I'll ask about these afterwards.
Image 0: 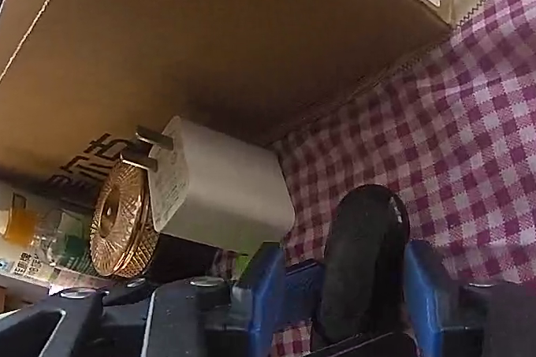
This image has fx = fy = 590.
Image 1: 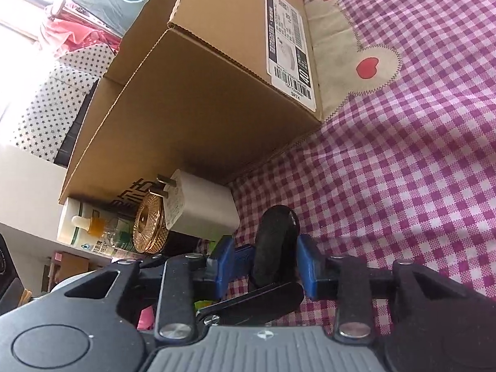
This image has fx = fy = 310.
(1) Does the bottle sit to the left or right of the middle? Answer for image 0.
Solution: Left.
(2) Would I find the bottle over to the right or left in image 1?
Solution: Left.
